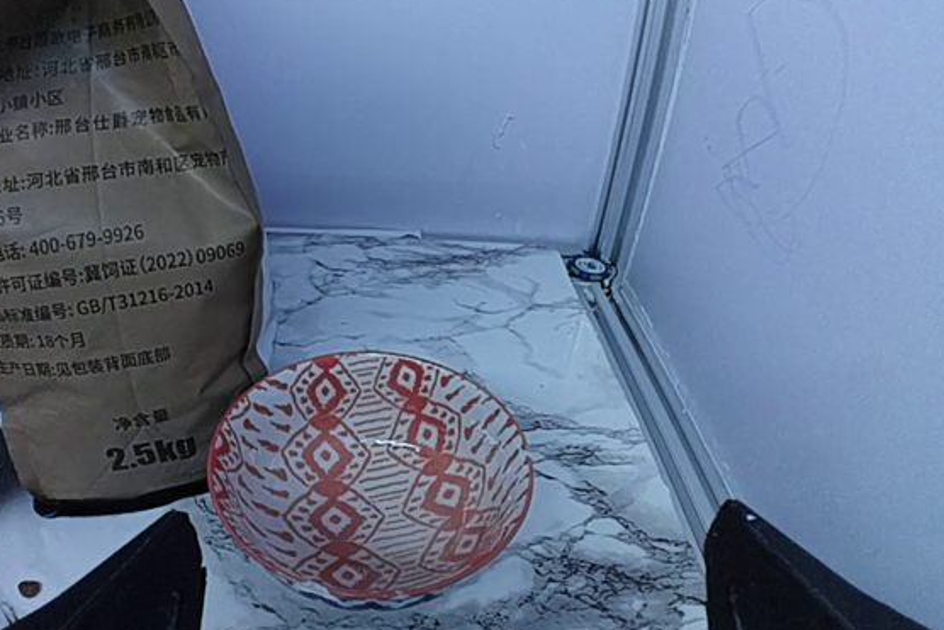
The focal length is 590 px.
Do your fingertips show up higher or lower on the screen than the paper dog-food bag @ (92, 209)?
lower
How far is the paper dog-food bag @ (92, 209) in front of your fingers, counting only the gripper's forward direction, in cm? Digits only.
9.6
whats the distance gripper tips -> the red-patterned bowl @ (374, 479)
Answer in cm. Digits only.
16.4
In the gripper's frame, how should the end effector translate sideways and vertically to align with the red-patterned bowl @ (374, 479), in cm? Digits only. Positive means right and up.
[-3.4, -11.0]
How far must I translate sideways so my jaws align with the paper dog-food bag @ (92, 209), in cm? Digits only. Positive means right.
-11.8
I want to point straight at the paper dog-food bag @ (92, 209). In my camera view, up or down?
up
